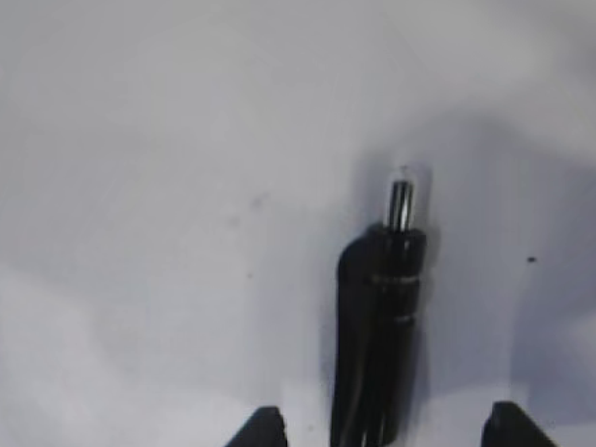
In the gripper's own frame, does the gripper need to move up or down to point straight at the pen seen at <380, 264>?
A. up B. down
A.
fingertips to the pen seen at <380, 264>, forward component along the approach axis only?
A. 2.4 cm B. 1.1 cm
B.
